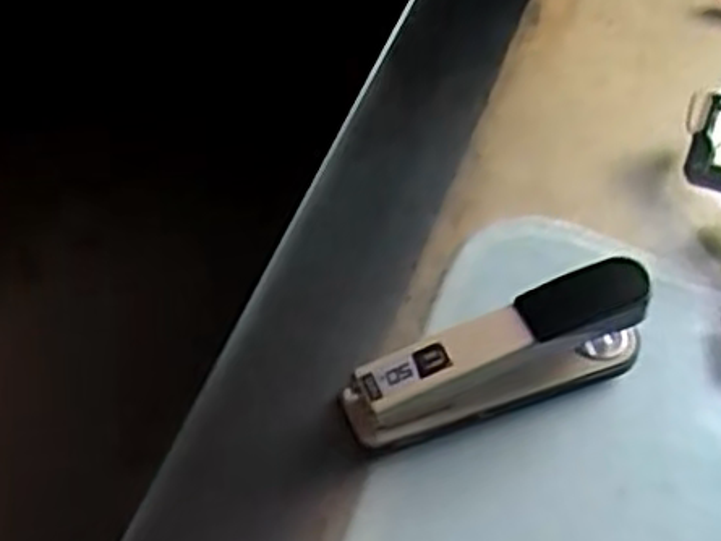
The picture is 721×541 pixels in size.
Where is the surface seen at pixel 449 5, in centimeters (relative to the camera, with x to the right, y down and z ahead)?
(6.2, -18.4, 70.5)

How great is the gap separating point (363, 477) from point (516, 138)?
25.0 cm

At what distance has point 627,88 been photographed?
666mm

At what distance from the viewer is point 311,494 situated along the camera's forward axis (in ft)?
1.503

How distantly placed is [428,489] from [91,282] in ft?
4.287

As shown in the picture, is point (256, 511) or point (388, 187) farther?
point (388, 187)

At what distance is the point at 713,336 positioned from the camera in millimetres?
549

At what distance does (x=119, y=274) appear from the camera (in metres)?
1.690

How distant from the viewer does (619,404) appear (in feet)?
1.677

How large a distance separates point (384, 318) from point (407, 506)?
0.103 metres

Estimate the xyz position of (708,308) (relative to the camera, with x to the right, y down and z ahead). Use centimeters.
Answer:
(18.7, 2.0, 55.8)

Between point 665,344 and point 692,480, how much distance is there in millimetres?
75

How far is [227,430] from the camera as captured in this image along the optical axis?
477mm

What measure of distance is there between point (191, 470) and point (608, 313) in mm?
204

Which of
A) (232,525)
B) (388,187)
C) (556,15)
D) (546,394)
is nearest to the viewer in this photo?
(232,525)

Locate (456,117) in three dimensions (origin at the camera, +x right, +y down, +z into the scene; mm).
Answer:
(57, -92, 613)

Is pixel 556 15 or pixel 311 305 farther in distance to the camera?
pixel 556 15

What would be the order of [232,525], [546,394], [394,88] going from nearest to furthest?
[232,525]
[546,394]
[394,88]

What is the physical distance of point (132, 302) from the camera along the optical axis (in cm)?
167.3

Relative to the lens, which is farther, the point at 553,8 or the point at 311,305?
the point at 553,8

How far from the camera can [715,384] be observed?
1.748ft

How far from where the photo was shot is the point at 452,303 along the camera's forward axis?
1.753 ft
